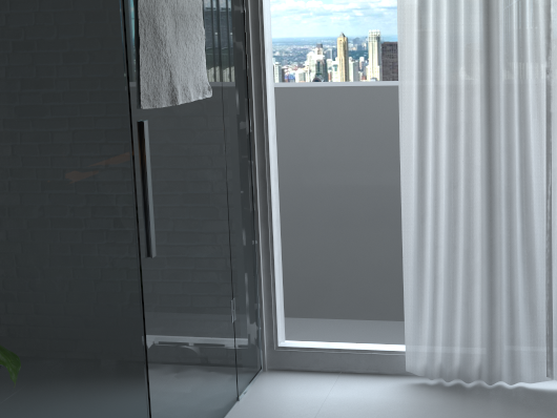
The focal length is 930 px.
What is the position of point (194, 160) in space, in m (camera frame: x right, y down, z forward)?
(-0.30, -0.18, 3.45)

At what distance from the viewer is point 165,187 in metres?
3.19

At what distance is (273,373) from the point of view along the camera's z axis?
14.0ft

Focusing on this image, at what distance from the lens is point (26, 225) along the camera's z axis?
310 centimetres

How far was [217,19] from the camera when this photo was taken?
364 cm

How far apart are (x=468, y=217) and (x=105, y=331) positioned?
5.12ft

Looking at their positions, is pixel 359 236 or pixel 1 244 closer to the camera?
pixel 1 244

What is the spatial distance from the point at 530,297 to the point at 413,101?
0.95 m

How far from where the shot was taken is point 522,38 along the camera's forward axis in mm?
3577

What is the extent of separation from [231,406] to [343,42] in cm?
159

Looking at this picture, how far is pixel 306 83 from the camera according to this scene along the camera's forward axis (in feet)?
13.2

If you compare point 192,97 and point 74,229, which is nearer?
point 74,229

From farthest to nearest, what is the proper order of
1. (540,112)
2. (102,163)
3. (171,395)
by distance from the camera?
(540,112) → (171,395) → (102,163)

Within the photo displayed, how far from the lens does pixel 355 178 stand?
13.3 feet

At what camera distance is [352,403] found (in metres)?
3.87

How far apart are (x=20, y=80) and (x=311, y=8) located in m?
1.42

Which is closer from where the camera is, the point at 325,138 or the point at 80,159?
the point at 80,159

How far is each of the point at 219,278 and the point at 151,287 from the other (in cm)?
65

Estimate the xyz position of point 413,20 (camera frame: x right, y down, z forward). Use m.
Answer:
(0.55, -0.78, 3.76)

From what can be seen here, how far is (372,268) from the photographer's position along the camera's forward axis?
4.12 metres

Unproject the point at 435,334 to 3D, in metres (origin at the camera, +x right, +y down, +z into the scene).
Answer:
(0.67, 0.54, 3.97)

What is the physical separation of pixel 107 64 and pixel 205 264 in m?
0.97

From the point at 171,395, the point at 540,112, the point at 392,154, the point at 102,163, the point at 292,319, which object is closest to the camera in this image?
the point at 102,163
